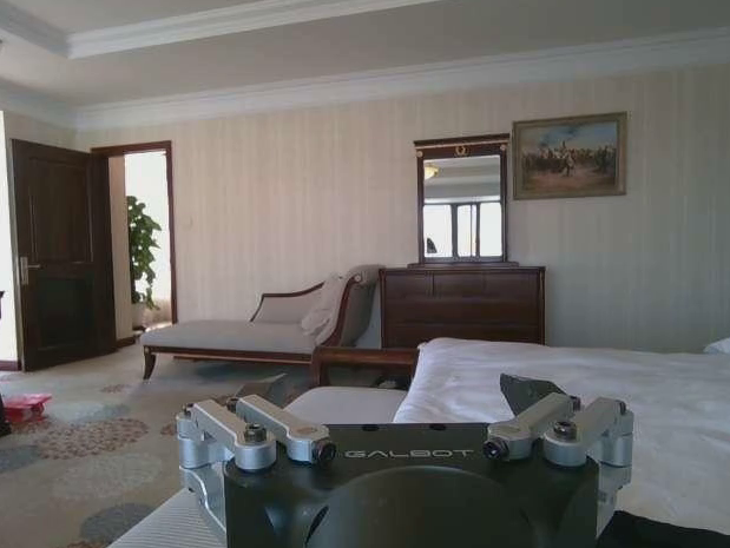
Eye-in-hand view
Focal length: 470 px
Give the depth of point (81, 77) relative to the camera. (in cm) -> 377.5 cm.
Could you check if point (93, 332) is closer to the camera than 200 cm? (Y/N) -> N.
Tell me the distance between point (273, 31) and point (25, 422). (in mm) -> 2882 mm.
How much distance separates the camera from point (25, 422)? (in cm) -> 275.8 cm.
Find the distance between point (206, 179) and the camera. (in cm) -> 425.8 cm.
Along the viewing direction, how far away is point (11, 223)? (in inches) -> 152.1 in.
